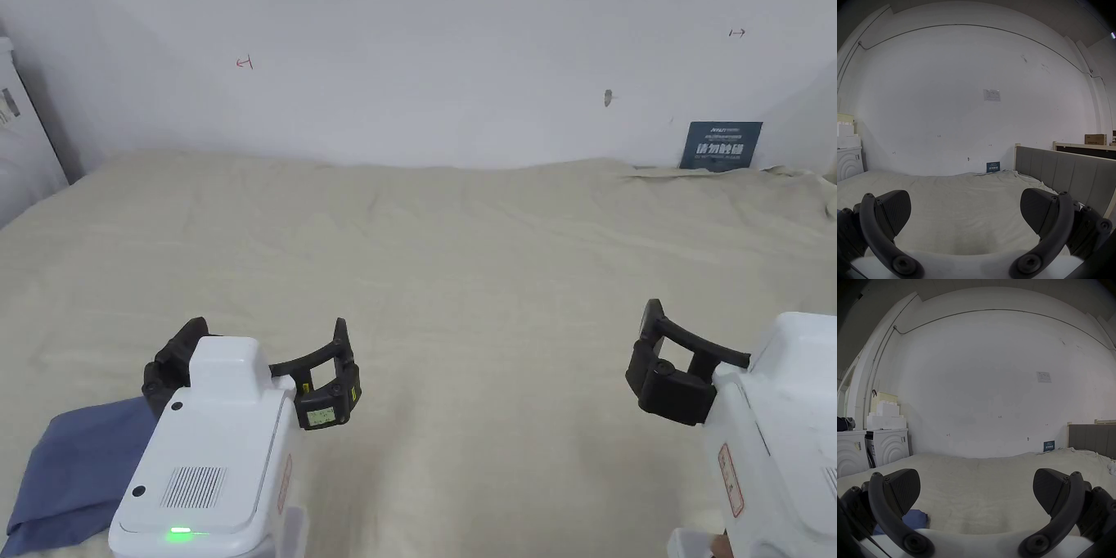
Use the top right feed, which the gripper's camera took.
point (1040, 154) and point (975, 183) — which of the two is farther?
point (975, 183)

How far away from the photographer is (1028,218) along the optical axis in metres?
0.067

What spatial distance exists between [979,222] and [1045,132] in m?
1.570

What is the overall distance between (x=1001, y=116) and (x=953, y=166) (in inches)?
34.31

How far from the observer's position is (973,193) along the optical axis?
0.715 metres

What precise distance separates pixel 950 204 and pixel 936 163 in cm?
68.4

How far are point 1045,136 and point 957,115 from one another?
1.386 m

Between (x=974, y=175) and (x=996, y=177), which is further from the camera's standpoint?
(x=974, y=175)

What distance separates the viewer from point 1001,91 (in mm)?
1292

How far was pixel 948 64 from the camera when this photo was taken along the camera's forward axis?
115.4 cm

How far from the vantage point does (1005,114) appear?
1303 millimetres

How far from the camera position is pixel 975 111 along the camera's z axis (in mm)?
1235

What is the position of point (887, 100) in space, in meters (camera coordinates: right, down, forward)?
(-1.241, -0.565, 1.012)

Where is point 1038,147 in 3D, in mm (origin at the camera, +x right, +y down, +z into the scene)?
(946, 118, 1408)

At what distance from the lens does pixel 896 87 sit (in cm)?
103.1

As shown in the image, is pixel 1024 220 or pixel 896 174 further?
pixel 896 174

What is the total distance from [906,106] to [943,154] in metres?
0.792

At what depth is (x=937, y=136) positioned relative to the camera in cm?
116.0

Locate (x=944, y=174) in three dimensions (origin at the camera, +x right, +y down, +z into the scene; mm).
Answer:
(-388, 429, 1172)

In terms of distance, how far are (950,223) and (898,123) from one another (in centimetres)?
127.4

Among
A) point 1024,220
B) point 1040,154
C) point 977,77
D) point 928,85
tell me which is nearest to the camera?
point 1024,220

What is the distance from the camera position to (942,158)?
1.169m

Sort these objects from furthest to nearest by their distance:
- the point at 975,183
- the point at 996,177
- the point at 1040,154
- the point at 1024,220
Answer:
the point at 996,177
the point at 975,183
the point at 1040,154
the point at 1024,220
